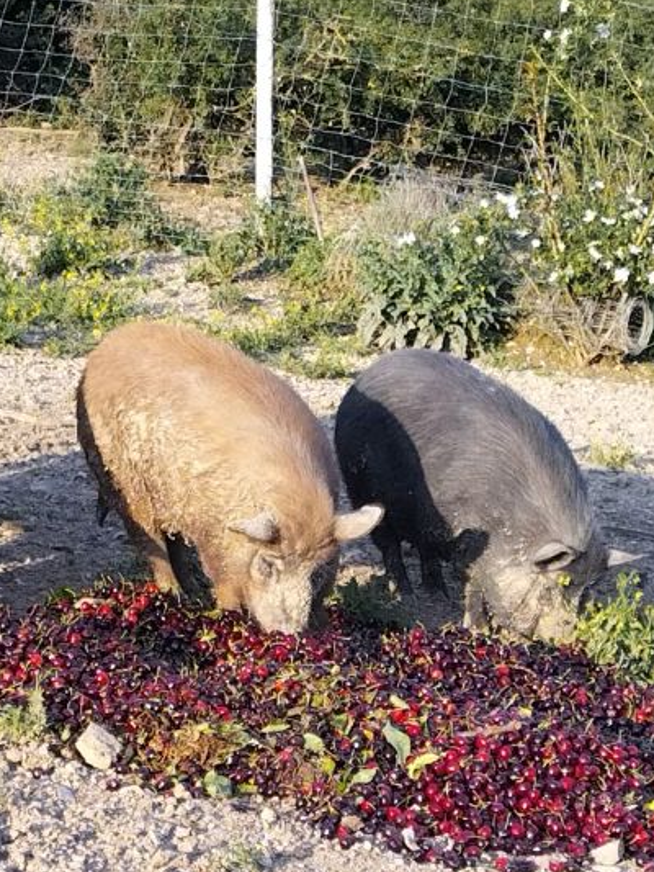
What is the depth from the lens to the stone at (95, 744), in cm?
582.0
